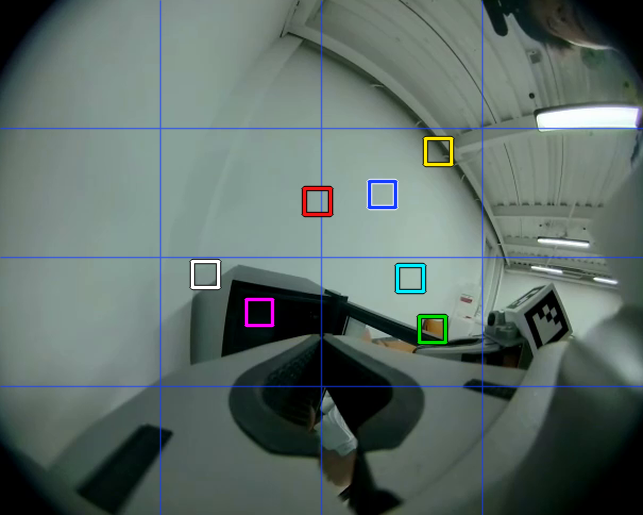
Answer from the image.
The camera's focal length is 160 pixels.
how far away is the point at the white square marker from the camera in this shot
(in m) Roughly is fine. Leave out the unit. 0.66
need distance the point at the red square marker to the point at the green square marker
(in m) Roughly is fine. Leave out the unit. 1.71
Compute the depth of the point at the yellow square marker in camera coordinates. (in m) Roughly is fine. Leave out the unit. 1.41
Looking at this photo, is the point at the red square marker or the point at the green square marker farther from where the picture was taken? point at the green square marker
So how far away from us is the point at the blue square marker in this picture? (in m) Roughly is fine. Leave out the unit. 1.07
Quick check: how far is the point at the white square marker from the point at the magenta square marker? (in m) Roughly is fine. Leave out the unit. 0.38
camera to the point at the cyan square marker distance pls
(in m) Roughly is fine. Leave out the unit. 1.29
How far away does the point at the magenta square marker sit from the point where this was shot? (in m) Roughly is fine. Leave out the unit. 0.53
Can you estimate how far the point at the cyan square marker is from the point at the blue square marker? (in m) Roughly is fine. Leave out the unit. 0.76
